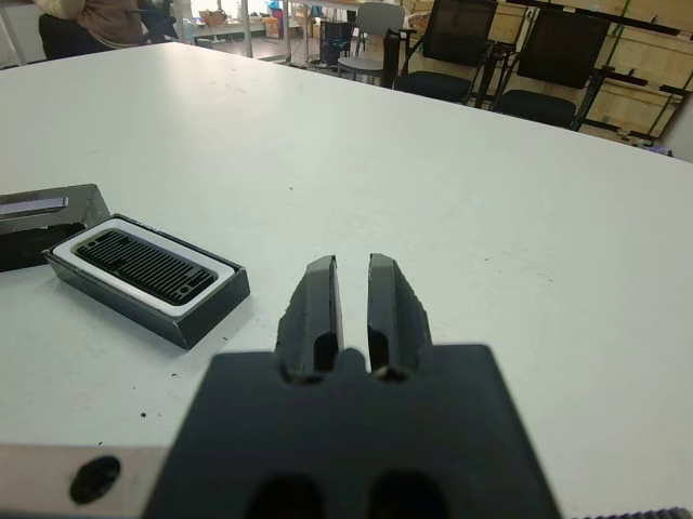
Determine the distance from the spot at (553,335) to the spot at (81,23).
A. 2.630 m
B. 1.381 m
A.
Estimate how far from the lens the spot at (288,53) is.
A. 1.814 m
B. 3.897 m
C. 8.375 m
D. 0.844 m
B.
Determine whether the spot at (427,26) is located at a distance greater than 4 m from the camera.
A. Yes
B. No
B.
Quick one: depth of the spot at (553,335)?
A. 0.574 m
B. 0.195 m
C. 0.334 m
B.
Is the spot at (204,127) more in the foreground than the spot at (81,23)?
A. Yes
B. No
A.
Could you figure out which of the spot at (10,185) and the spot at (534,409) is farther away?
A. the spot at (10,185)
B. the spot at (534,409)
A.
